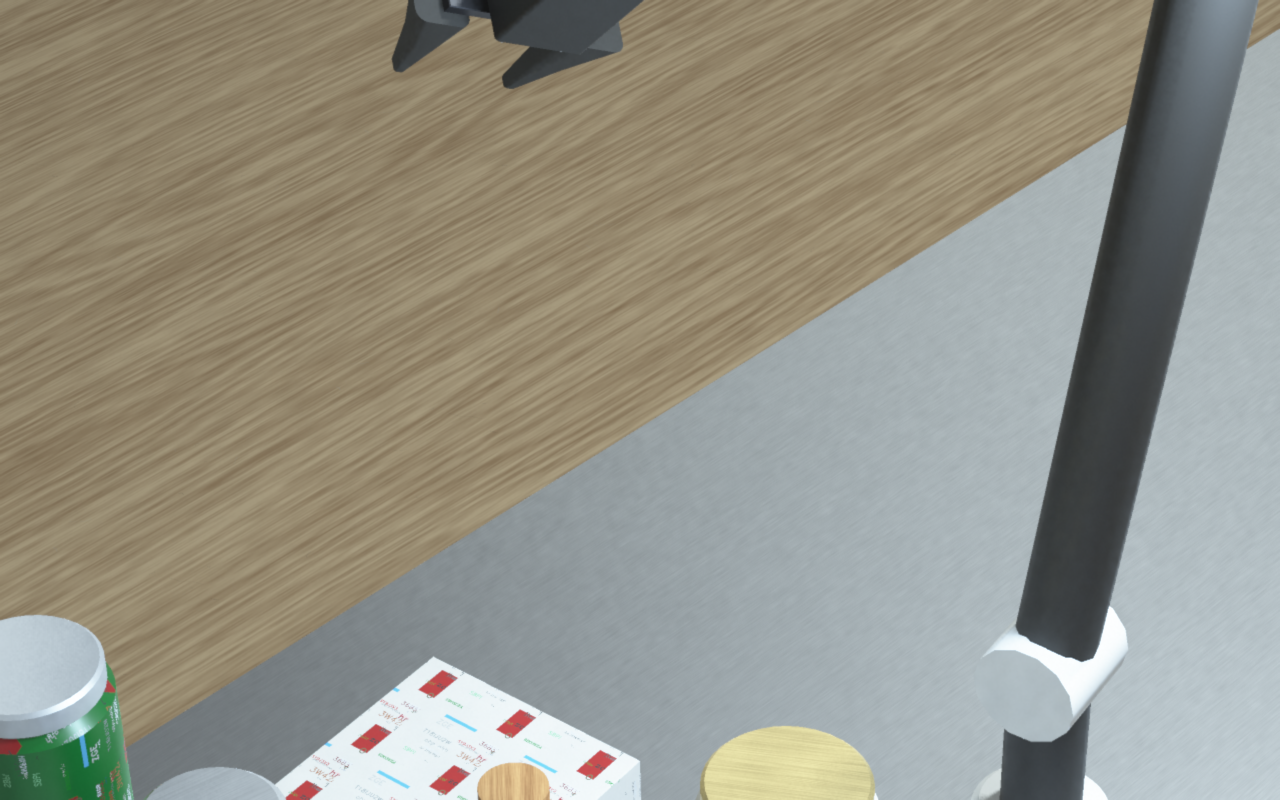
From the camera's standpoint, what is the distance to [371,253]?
11.881 feet

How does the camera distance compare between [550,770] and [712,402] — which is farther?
[712,402]

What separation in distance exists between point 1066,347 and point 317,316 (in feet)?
5.514

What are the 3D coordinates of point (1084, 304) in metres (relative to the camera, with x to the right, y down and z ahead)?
(0.281, -0.060, 1.998)

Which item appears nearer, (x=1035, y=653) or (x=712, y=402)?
(x=1035, y=653)

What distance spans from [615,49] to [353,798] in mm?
393

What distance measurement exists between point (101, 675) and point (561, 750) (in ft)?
0.790

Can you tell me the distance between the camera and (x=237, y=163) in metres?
3.788

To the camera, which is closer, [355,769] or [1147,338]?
[1147,338]

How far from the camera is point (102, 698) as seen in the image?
4.942 ft

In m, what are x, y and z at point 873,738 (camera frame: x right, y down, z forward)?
(0.124, 0.179, 1.670)

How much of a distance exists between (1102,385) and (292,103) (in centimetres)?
261.5

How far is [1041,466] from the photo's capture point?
186.1 centimetres

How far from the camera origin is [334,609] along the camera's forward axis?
10.174ft

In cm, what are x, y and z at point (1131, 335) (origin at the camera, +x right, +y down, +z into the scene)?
(21.3, -2.8, 136.8)

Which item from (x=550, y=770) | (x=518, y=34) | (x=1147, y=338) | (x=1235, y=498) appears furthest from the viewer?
(x=1235, y=498)

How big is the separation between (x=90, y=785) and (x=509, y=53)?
8.402 feet

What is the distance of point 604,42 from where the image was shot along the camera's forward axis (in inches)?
60.32

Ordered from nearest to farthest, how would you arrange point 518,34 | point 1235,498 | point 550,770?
1. point 518,34
2. point 550,770
3. point 1235,498

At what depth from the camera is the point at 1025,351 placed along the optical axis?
6.420 feet

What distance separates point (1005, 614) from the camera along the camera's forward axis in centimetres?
175.1

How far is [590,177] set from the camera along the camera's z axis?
3.746 metres

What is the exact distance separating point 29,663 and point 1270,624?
0.680 m
